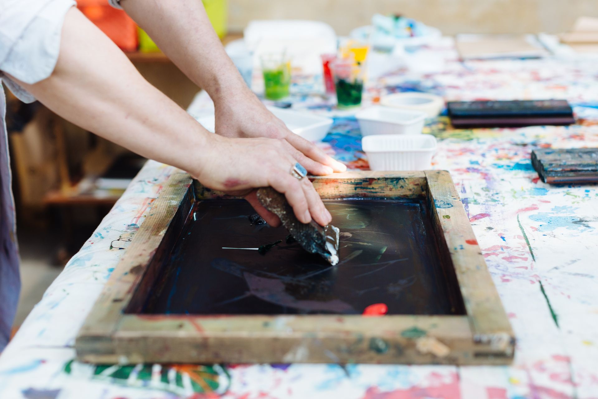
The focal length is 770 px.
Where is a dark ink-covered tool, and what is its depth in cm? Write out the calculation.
Location: (300, 229)
Edges: (258, 189), (338, 256)
Span in the image = √((338 − 258)² + (256 − 189)²) = 104 px
Actual span ≈ 12.0 cm
Distance = focal length × actual span ÷ span in the image = 770 × 12.0 ÷ 104 = 88.8 cm
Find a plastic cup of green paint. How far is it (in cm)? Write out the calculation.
Location: (348, 82)
Edges: (345, 59), (350, 108)
Span in the image = √((350 − 345)² + (108 − 59)²) = 49 px
Actual span ≈ 8.7 cm
Distance = focal length × actual span ÷ span in the image = 770 × 8.7 ÷ 49 = 136.7 cm
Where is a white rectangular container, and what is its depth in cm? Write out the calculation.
Location: (399, 151)
Edges: (363, 151), (434, 152)
Span in the image = √((434 − 363)² + (152 − 151)²) = 71 px
Actual span ≈ 9.9 cm
Distance = focal length × actual span ÷ span in the image = 770 × 9.9 ÷ 71 = 107.4 cm
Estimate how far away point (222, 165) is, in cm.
87.0
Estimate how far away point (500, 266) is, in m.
0.875
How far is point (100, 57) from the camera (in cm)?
81.3
